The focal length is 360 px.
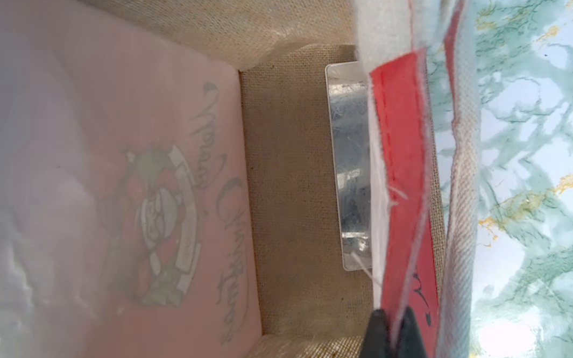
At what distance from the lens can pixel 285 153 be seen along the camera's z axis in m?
0.33

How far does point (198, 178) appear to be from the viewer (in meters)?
0.29

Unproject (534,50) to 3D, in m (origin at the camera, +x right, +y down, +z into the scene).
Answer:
(0.208, -0.100, 0.257)

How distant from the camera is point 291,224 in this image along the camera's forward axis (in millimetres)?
337

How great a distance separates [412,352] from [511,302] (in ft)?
0.87

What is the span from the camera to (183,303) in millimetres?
272

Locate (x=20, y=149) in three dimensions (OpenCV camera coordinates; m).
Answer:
(-0.108, -0.014, 0.184)

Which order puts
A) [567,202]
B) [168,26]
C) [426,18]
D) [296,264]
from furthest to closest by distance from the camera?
[296,264], [567,202], [168,26], [426,18]

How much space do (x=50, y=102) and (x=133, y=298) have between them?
10.9 centimetres

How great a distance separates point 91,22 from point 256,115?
154 mm

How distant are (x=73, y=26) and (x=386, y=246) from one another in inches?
7.25

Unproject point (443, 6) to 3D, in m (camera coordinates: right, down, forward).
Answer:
(0.036, -0.038, 0.075)

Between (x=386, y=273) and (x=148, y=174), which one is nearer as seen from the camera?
(x=386, y=273)

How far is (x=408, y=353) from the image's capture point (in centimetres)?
7.7

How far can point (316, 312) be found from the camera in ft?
1.10

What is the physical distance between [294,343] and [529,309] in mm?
199

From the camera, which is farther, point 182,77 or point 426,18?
point 182,77

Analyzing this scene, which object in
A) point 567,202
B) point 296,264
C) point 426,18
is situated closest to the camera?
point 426,18

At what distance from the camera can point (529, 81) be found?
0.855 ft

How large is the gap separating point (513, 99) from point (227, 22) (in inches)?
9.07

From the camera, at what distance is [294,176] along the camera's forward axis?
1.092 ft

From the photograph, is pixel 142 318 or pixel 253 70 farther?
pixel 253 70

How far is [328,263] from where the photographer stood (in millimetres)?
328
